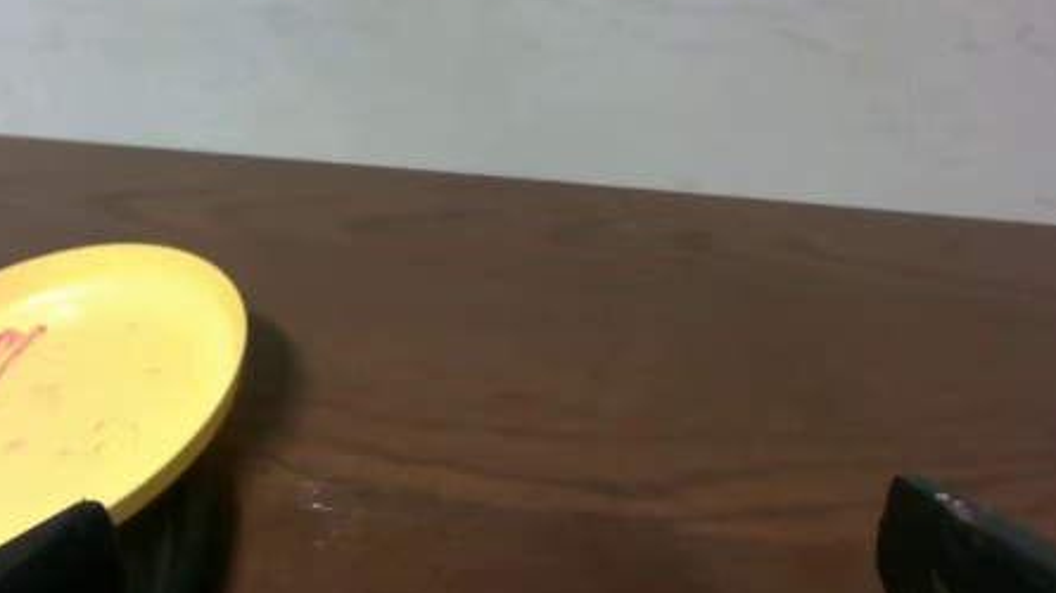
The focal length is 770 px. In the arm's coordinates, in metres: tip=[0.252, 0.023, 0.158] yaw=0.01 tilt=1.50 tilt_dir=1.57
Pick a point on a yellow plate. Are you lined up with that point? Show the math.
Yellow plate: at (34, 402)
Spot straight below the gripper: below the image
Offset right in the image ≈ -0.191 m
Offset up in the image ≈ 0.202 m
Image right, in the arm's axes = (cos(yaw), sin(yaw)) = (cos(0.01), sin(0.01)) = (1.000, 0.010)
Image up, in the arm's axes = (-sin(yaw), cos(yaw)) = (-0.010, 1.000)
Move = offset right · image right + offset up · image up = -0.191 · (1.000, 0.010) + 0.202 · (-0.010, 1.000) = (-0.193, 0.200) m
Goal = tip + move = (0.252, 0.023) + (-0.193, 0.200) = (0.059, 0.223) m
Length of the move = √((-0.193)² + 0.200²) = 0.278 m
Lined up (within 0.02 m)? 0.278 ≥ 0.02, so no
